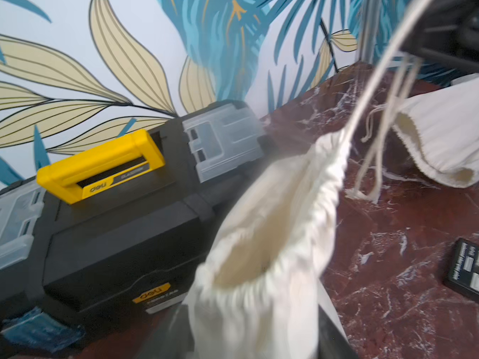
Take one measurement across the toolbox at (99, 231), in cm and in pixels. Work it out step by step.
Physical span ~ 22.9 cm
Endpoints: (65, 159), (141, 318)
Apparent span = sqrt((141 - 65)**2 + (318 - 159)**2) = 176 px
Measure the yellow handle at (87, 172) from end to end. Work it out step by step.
Physical span ~ 12.4 cm
Endpoints: (47, 189), (156, 146)
Apparent span = sqrt((156 - 47)**2 + (189 - 146)**2) = 117 px
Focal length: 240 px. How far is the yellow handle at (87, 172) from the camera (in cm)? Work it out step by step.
Distance from the camera = focal length * physical span / apparent span = 240 * 12.4 / 117 = 25.4 cm
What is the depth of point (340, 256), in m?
0.37
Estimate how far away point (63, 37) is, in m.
0.37
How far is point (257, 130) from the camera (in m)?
0.31
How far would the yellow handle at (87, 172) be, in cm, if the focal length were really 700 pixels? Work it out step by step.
Distance from the camera = focal length * physical span / apparent span = 700 * 12.4 / 117 = 74.2 cm
